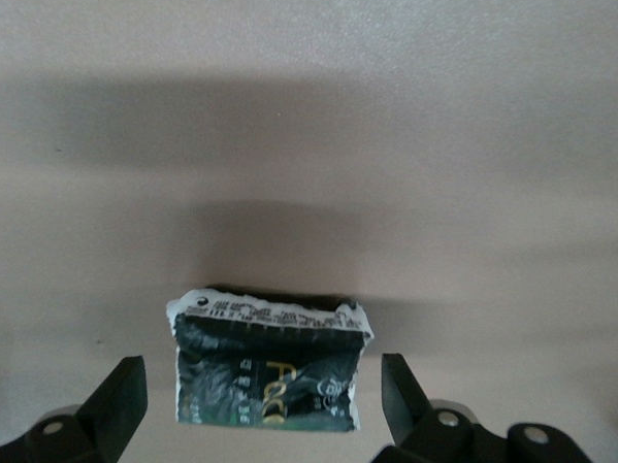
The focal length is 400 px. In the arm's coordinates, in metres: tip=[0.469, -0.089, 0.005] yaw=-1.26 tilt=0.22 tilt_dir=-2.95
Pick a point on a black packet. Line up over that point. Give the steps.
Black packet: at (267, 360)
Going straight down, the gripper lands at: (264, 362)
Error right in the image ≈ 0.003 m
Error up in the image ≈ 0.014 m
Image right, in the arm's axes = (cos(yaw), sin(yaw)) = (cos(-1.26), sin(-1.26)) = (0.306, -0.952)
Image up, in the arm's axes = (-sin(yaw), cos(yaw)) = (0.952, 0.306)
Move = error right × image right + error up × image up = 0.003 × (0.306, -0.952) + 0.014 × (0.952, 0.306) = (0.014, 0.001) m
Goal = tip + move = (0.469, -0.089) + (0.014, 0.001) = (0.483, -0.088) m
Length of the move = √(0.014² + 0.001²) = 0.014 m
Already lined up (within 0.02 m)? 0.014 < 0.02, so yes
